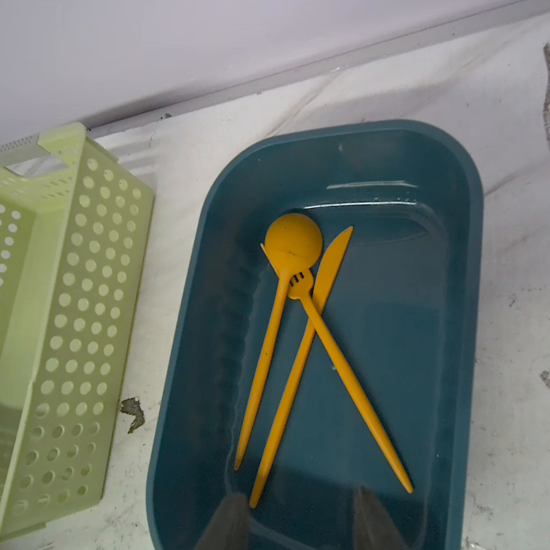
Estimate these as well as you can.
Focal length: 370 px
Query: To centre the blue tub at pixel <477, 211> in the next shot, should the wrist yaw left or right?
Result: right
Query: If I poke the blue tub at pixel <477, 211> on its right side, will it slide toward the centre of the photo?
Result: yes
